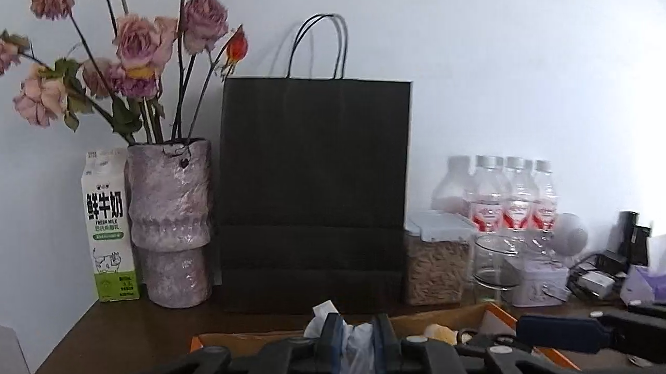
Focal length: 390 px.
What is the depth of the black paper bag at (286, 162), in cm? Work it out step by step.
Actual size: about 24.7 cm
Edges: (220, 160), (406, 167)
Size in pixels = sqrt((406 - 220)^2 + (167 - 160)^2) = 186 px
Distance = focal length * actual size / size in pixels = 390 * 24.7 / 186 = 51.8 cm
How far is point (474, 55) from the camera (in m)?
0.593
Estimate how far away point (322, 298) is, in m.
0.545
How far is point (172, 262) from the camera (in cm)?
50.9
